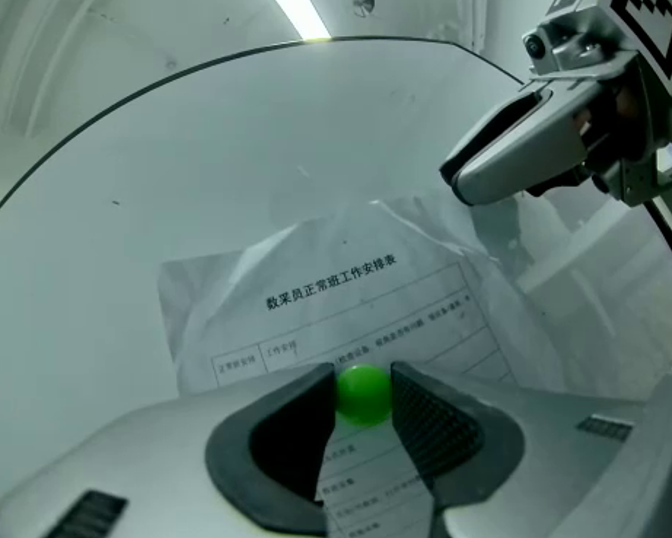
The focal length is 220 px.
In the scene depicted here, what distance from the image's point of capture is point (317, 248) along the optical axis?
0.129 meters

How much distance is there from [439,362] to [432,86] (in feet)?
1.119

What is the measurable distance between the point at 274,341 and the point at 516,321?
14.6 cm

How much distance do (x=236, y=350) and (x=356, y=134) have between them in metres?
0.188

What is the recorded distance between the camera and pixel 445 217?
14.1cm

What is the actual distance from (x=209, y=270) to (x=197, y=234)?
30 mm

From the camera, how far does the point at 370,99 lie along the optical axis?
0.203 meters

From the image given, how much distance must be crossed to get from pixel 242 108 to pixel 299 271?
20.0 centimetres

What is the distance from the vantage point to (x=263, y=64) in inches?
9.61

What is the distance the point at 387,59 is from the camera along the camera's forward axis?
26.7cm

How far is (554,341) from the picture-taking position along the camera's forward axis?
10.6cm

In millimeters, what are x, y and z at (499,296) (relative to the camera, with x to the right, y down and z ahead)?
(104, 19, 119)

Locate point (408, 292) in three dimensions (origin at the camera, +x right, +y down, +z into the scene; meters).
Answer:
(0.041, 0.014, 0.121)

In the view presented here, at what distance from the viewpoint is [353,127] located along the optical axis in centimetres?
18.0

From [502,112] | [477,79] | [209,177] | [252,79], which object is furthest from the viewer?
[477,79]

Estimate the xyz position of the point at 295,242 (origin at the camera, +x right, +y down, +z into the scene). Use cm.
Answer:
(-2.5, -1.6, 13.1)

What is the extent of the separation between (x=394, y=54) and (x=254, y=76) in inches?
9.93

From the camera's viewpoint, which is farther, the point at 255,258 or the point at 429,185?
the point at 429,185

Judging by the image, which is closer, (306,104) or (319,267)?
(319,267)

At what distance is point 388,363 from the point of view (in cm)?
10.7

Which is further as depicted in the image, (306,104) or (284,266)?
(306,104)

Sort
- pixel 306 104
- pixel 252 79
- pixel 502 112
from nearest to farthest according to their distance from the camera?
pixel 502 112 < pixel 306 104 < pixel 252 79

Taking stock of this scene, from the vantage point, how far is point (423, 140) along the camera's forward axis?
0.578 ft
